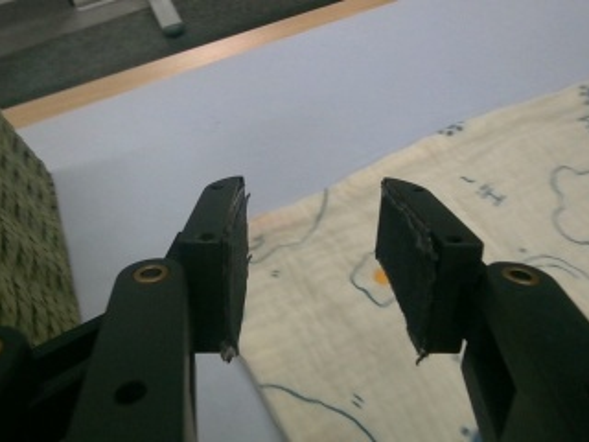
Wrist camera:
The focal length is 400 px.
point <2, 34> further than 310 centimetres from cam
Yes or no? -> No.
